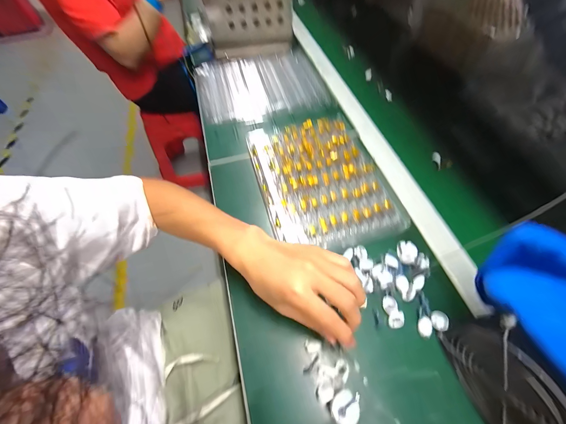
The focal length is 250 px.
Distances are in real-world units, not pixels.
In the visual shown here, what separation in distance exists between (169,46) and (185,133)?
0.440 m

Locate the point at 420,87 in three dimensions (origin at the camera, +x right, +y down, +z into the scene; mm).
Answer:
(531, -482, 954)

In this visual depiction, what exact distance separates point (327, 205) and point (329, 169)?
0.244 ft

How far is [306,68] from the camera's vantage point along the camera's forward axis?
25.28 inches

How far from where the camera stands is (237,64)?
65.1 centimetres

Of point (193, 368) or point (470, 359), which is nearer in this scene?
point (470, 359)

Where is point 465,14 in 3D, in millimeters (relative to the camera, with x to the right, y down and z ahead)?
(540, -585, 733)

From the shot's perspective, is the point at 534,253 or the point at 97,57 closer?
the point at 534,253

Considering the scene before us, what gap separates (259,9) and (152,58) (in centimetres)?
46.0

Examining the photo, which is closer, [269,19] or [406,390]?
[406,390]

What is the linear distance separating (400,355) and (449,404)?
0.059 meters

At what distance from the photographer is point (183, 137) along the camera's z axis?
1196 mm

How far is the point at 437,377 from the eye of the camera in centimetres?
27.2

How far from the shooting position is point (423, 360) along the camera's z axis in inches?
11.11

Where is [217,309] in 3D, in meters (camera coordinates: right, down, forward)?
(-0.144, 0.217, 0.549)

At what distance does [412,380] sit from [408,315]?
6.8cm

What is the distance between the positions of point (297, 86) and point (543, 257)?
0.650 m

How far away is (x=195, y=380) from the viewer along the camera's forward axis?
1.388ft

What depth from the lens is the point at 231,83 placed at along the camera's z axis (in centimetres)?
71.8

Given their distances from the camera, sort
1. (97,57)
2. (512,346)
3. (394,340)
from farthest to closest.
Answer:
(97,57)
(394,340)
(512,346)

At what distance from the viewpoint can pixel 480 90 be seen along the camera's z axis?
0.582 metres

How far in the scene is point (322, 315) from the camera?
23.1 centimetres

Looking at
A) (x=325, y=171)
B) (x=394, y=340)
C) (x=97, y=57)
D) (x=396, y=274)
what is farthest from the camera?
(x=97, y=57)
